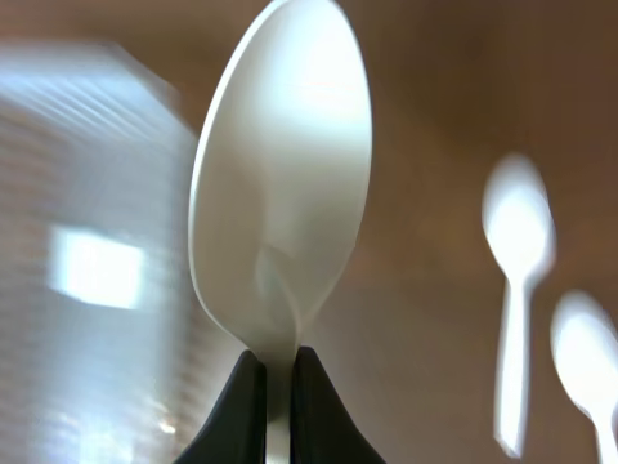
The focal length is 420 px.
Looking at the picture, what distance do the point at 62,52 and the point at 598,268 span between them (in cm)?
37.9

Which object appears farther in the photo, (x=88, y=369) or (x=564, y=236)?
(x=88, y=369)

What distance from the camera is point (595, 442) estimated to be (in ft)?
0.85

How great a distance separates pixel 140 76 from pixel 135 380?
0.21m

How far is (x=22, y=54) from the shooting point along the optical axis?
28.6 centimetres

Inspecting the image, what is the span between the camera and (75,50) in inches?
11.14

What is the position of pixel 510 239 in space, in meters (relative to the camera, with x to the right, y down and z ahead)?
(0.120, 0.004, 0.263)

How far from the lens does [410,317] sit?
267mm

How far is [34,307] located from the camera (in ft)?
0.93

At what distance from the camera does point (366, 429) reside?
268mm

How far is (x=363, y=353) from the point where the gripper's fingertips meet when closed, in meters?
0.18

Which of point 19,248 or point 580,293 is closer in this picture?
point 580,293

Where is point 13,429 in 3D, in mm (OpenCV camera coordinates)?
(-217, 146, 286)

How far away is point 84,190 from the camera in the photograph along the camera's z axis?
282 mm

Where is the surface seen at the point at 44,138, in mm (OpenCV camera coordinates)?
(-192, -68, 284)

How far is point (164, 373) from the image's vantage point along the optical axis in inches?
10.93

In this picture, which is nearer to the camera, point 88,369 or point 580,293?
point 580,293

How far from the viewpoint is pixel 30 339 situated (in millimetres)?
285

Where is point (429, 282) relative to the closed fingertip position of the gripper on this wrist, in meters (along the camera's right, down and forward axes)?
(0.083, -0.003, 0.172)

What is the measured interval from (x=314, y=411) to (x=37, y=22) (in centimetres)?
34.7

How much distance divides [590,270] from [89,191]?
0.32 meters

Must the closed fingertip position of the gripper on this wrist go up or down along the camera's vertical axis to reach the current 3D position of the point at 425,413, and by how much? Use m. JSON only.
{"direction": "down", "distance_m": 0.078}

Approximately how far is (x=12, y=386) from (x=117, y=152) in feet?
0.62

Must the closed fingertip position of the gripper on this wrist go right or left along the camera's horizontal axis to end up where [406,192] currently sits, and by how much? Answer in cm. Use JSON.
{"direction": "right", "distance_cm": 6.9}
